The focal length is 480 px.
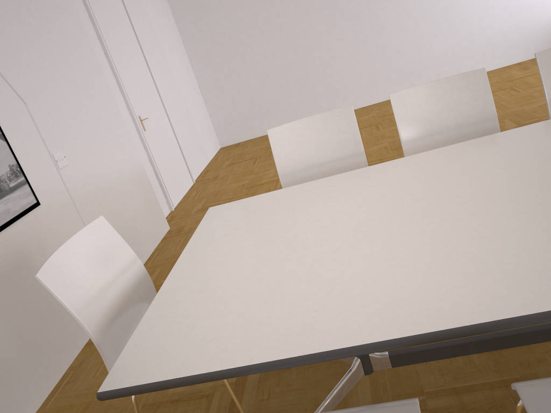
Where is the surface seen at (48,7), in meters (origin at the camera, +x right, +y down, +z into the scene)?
(-1.65, -1.38, 3.47)

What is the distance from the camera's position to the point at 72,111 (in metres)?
3.44

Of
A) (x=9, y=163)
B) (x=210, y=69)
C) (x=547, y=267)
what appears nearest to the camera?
(x=547, y=267)

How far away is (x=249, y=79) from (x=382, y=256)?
19.0 ft

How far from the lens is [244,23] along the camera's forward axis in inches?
258

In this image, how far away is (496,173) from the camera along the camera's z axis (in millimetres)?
1664

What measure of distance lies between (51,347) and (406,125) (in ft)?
7.49

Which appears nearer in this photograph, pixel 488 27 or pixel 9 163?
pixel 9 163

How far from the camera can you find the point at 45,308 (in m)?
2.70

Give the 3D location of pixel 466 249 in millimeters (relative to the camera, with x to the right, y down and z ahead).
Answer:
(516, 142, 1286)

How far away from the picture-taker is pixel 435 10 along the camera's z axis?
6240 mm

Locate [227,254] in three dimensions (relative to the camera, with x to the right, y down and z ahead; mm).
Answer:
(-173, 212, 1736)

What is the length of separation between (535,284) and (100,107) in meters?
3.52

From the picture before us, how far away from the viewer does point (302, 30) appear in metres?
6.50

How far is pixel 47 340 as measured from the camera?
2.65m

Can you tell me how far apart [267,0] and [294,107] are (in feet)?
4.87

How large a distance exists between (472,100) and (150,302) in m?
1.80

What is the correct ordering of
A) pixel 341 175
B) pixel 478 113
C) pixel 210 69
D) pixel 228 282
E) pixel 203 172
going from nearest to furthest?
pixel 228 282 → pixel 341 175 → pixel 478 113 → pixel 203 172 → pixel 210 69

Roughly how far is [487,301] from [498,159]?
872 millimetres

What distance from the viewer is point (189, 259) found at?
180 centimetres

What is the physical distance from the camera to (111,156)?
3795mm

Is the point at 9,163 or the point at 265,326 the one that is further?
the point at 9,163

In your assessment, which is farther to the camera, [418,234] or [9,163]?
[9,163]
